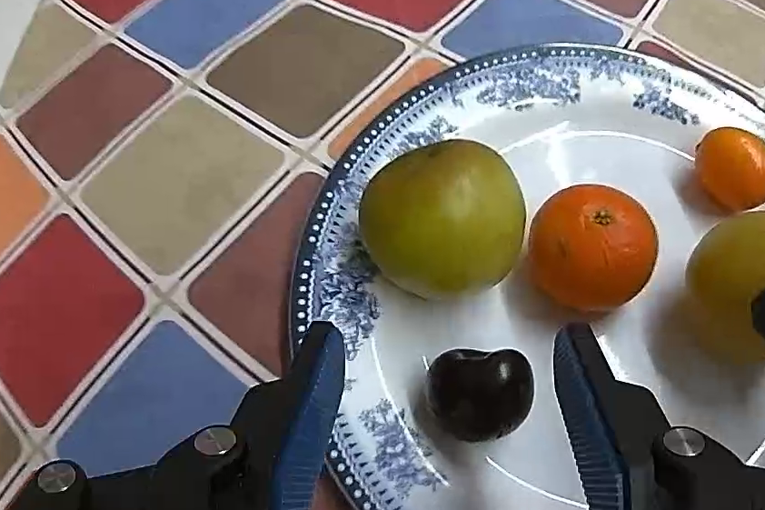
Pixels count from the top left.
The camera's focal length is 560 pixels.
camera range to the bigger round orange located at (593, 244): 15.9 centimetres.
the dark plum depth: 14.1 centimetres.
